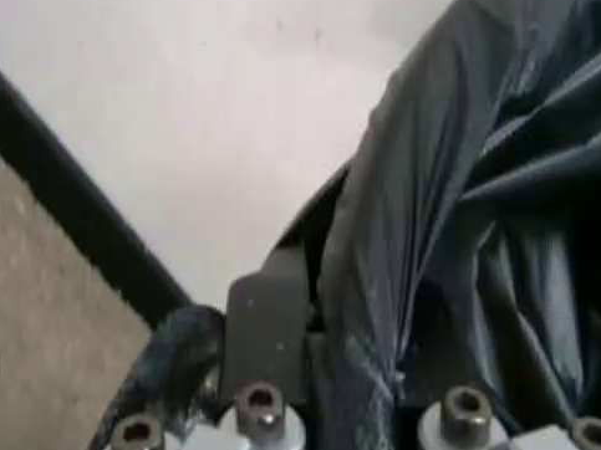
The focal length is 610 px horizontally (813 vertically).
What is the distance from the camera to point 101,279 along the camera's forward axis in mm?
606

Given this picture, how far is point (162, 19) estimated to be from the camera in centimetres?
51.7

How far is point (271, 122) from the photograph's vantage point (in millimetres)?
543

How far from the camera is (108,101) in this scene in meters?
0.551

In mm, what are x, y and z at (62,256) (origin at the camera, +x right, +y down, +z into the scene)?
(-230, 23, 577)

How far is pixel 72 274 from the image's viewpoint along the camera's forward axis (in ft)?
1.901

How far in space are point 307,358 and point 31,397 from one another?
17.78 inches

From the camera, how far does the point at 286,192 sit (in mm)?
567

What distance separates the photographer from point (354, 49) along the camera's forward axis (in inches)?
20.05

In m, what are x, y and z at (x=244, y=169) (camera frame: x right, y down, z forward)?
(-0.052, -0.038, 0.564)

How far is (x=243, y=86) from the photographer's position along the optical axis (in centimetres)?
53.2

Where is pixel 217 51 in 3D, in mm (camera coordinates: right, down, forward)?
(-71, -110, 523)

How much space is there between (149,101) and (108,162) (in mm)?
68

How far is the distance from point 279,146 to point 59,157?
211mm

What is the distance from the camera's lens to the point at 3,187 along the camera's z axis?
21.77 inches

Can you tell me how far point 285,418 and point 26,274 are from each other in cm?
50.3

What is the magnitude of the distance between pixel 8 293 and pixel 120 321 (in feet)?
0.388

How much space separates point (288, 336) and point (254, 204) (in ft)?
1.528
